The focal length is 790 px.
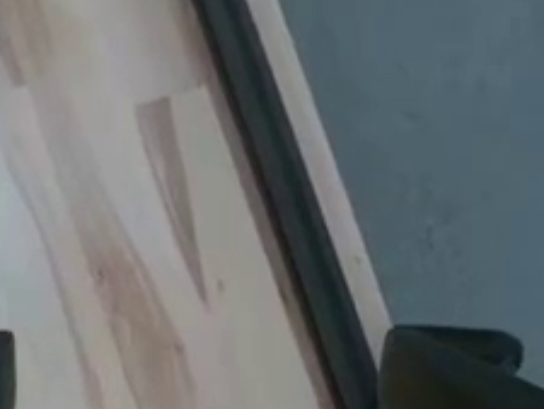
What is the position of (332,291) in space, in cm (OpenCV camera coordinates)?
(2.8, 4.3, 40.0)

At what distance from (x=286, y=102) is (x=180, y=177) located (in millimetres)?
65

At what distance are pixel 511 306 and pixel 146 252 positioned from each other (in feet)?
3.814

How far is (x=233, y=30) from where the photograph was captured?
0.397 metres

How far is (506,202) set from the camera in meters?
1.460

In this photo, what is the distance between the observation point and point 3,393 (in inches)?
3.64

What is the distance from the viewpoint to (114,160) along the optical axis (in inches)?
14.96

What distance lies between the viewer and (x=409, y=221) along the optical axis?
138.5 centimetres

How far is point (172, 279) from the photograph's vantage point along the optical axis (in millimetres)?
383

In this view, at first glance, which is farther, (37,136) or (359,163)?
(359,163)

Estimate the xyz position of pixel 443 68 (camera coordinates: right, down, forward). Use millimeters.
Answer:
(288, -234, 1449)

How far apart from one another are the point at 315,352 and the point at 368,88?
3.378 ft

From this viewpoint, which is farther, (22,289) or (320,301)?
(320,301)

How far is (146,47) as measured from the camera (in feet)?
1.290

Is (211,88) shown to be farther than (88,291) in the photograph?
Yes

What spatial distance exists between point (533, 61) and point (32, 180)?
1.311m

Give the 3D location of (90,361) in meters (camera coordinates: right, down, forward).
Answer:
(-0.086, 0.075, 0.364)

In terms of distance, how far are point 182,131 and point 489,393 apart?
319 millimetres

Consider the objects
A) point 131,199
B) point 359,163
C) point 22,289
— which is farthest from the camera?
point 359,163

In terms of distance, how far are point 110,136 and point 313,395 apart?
6.48 inches

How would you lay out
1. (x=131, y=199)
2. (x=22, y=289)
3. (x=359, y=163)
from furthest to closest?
(x=359, y=163) → (x=131, y=199) → (x=22, y=289)

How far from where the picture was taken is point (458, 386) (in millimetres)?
90

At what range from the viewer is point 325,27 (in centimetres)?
137.5
